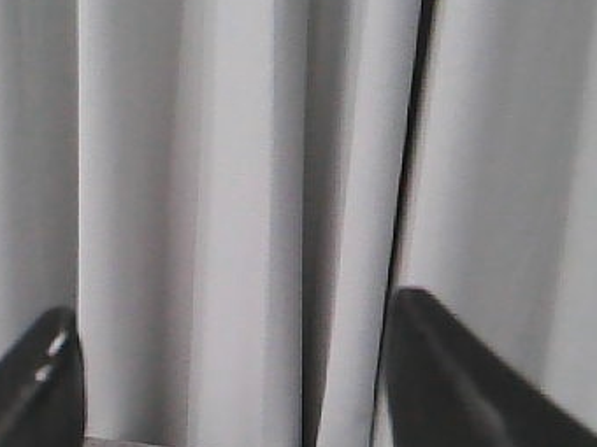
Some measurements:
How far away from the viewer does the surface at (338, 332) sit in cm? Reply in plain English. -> Along the camera's viewing axis, the surface at (338, 332) is 66 cm out.
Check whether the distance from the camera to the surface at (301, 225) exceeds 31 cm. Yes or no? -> yes
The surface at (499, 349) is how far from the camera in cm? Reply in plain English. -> The surface at (499, 349) sits 68 cm from the camera.
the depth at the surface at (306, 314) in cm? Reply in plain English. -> Relative to the camera, the surface at (306, 314) sits at a depth of 69 cm.
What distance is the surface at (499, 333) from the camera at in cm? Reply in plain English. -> The camera's distance to the surface at (499, 333) comes out to 67 cm.
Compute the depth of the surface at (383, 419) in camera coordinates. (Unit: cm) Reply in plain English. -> The range from the camera to the surface at (383, 419) is 68 cm.
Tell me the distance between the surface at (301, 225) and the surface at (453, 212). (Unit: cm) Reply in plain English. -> Between the surface at (301, 225) and the surface at (453, 212), the distance is 11 cm.
